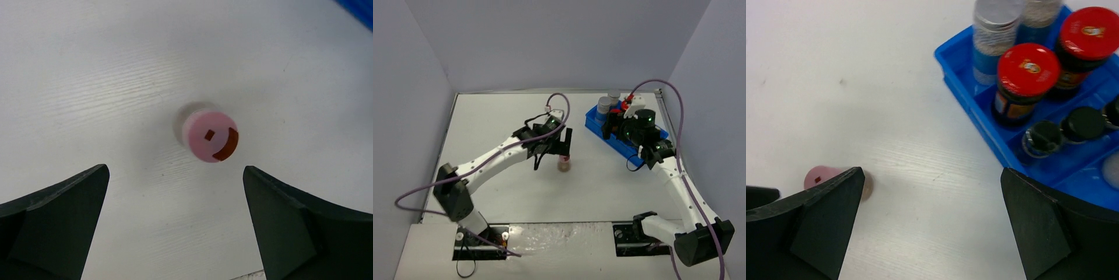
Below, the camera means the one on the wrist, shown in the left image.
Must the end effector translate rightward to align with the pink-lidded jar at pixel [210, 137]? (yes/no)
yes
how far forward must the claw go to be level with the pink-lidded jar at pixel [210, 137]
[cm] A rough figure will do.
roughly 5 cm
